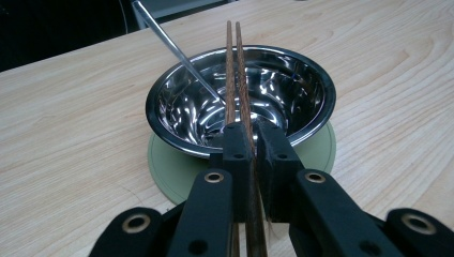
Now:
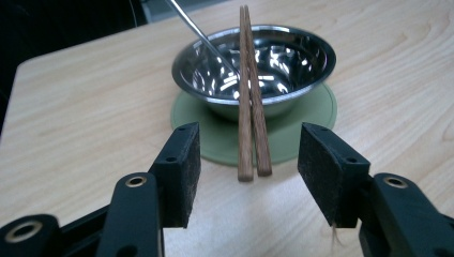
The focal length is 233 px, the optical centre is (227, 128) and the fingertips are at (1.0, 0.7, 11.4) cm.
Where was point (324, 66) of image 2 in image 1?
[323, 102]
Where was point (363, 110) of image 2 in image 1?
[365, 147]
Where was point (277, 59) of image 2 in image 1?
[270, 85]
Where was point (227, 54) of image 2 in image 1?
[212, 79]
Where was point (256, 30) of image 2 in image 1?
[247, 50]
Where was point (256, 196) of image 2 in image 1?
out of view
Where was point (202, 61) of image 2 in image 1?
[183, 89]
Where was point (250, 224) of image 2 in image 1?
out of view
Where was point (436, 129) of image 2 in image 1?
[448, 173]
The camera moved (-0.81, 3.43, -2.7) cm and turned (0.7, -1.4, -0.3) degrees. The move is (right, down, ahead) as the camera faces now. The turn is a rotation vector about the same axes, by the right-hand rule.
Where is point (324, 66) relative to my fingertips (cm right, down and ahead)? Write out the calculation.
Match in image 1: (323, 102)
Lens distortion: small
Without the rotation = (323, 102) rotated by (-0.7, 1.4, 0.3) degrees = (330, 105)
Parallax in y = 105 - 66 = 39 px
Pixels from centre = 105 - 128 = -23 px
Depth = (focal length * move down - pixels from centre * move ahead) / parallax = (233 * 3.43 - (-23) * (-2.7)) / 39 = (799.19 - 62.1) / 39 = 737.09 / 39 = 18.9 cm
Right of the camera = (x - centre x) * depth / focal length = (324 - 227) * 18.9 / 233 = 7.9 cm
Down from the camera = (y - centre y) * depth / focal length = (66 - 128) * 18.9 / 233 = -5.0 cm
From the fingertips = (right, down, depth) - fingertips = (7.9, -5.0, 18.9) - (1.0, 0.7, 11.4) = (6.9, -5.7, 7.5) cm
If I closed now, would that point be between the fingertips? no
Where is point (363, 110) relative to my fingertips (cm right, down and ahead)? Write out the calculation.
Match in image 1: (365, 147)
Lens distortion: small
Without the rotation = (365, 147) rotated by (-0.7, 1.4, 0.3) degrees = (373, 151)
Parallax in y = 151 - 110 = 41 px
Pixels from centre = 151 - 128 = 23 px
Depth = (focal length * move down - pixels from centre * move ahead) / parallax = (233 * 3.43 - 23 * (-2.7)) / 41 = (799.19 - (-62.1)) / 41 = 861.29 / 41 = 21.0 cm
Right of the camera = (x - centre x) * depth / focal length = (363 - 227) * 21.0 / 233 = 12.3 cm
Down from the camera = (y - centre y) * depth / focal length = (110 - 128) * 21.0 / 233 = -1.6 cm
From the fingertips = (right, down, depth) - fingertips = (12.3, -1.6, 21.0) - (1.0, 0.7, 11.4) = (11.3, -2.3, 9.6) cm
If I closed now, would that point be between the fingertips? no
